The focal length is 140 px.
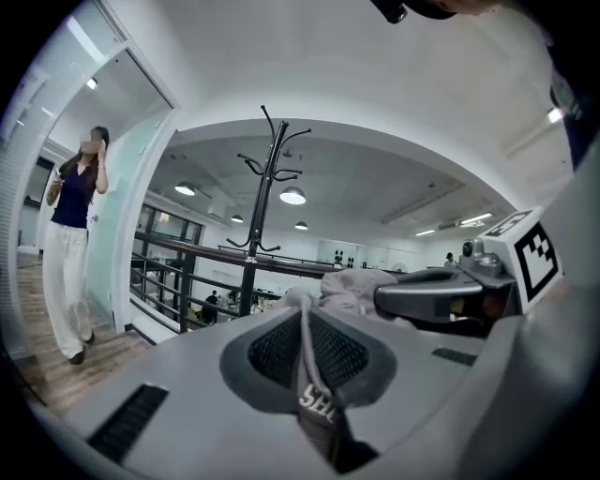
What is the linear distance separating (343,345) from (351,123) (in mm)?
1410

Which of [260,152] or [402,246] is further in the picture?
[402,246]

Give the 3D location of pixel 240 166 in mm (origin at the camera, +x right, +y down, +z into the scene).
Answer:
(-1662, -1952, 3394)

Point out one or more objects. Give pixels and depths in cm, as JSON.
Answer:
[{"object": "round dome lamp", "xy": [292, 195], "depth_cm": 259.6}]

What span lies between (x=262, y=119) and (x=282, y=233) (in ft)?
17.110

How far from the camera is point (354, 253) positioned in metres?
6.247

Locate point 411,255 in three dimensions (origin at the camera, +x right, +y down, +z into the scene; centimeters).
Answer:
(527.9, 81.4, 586.5)

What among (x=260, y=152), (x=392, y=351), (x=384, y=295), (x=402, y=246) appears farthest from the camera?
(x=402, y=246)

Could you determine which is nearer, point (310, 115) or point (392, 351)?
point (392, 351)

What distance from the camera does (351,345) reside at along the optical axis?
0.062m

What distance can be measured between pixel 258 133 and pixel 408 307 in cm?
161.5

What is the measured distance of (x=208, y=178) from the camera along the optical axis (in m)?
3.915

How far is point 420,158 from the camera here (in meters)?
1.072

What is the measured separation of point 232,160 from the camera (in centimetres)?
317.2

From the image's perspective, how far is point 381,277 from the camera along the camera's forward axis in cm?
14.8

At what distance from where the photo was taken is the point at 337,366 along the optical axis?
2.60 inches

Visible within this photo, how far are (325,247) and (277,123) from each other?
5.575 metres

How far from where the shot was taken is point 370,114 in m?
0.954
